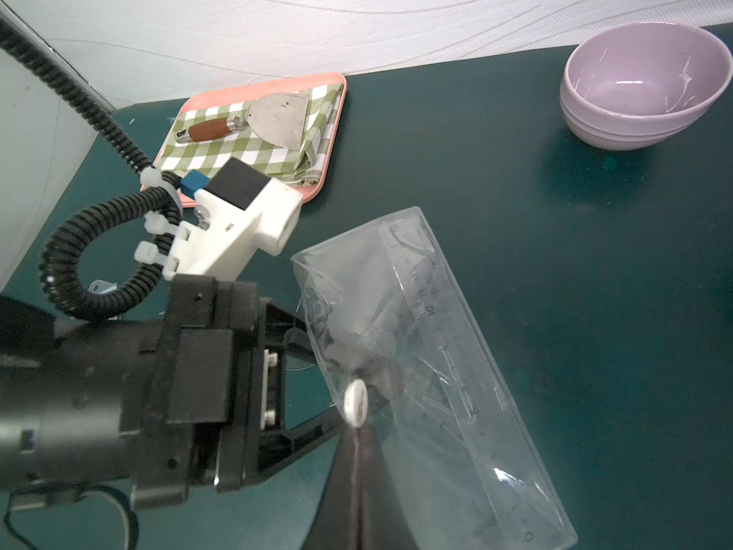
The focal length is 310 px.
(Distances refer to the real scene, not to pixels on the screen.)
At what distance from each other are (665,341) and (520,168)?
7.51 inches

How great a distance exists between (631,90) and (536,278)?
0.215 metres

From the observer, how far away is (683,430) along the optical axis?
225 mm

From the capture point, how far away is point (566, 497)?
0.225 metres

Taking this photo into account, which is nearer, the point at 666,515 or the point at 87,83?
the point at 666,515

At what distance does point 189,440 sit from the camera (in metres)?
0.105

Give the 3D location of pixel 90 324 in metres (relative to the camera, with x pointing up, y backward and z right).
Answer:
(-0.019, -0.119, -0.111)

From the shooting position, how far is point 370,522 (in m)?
0.063

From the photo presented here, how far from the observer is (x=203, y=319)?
4.60 inches

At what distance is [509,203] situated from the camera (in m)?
0.325

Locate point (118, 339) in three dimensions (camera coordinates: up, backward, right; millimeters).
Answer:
(-24, -117, -97)

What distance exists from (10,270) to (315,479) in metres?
0.613

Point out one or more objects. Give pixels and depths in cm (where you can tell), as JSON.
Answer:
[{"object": "clear plastic pouch", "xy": [475, 453]}, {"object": "white snap button", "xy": [355, 398], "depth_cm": 9.5}, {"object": "marked straight ruler", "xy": [441, 329]}, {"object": "scraper", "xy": [280, 114], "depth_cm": 43.3}]

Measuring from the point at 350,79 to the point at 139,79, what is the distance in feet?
1.431

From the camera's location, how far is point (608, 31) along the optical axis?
0.299 metres

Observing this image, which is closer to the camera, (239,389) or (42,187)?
(239,389)

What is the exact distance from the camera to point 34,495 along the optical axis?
113 mm

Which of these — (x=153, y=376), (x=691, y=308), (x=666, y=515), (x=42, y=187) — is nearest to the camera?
(x=153, y=376)
